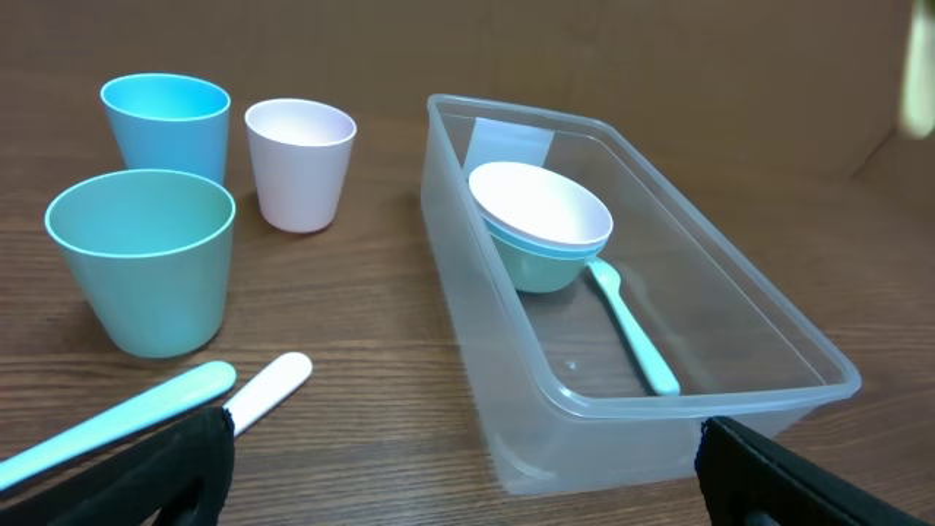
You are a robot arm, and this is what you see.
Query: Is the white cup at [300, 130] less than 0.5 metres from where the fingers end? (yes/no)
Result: yes
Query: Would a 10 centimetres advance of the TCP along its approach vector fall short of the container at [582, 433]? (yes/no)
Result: no
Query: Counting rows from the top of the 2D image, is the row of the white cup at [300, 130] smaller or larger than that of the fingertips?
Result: smaller
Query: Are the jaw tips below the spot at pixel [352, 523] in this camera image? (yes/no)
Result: no
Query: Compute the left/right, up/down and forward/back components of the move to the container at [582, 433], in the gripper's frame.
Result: 4.8 centimetres to the right, then 7.7 centimetres down, then 7.5 centimetres forward
